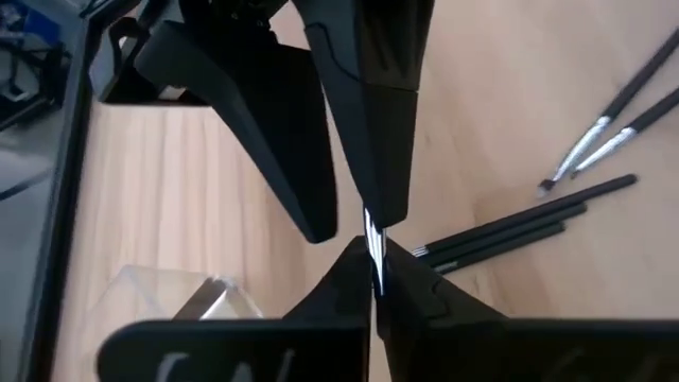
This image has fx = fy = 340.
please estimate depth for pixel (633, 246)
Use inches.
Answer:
6.2
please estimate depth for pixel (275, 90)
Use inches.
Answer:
4.4
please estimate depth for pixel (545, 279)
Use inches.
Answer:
6.6
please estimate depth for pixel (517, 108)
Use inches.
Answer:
7.7
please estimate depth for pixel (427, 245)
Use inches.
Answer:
7.7
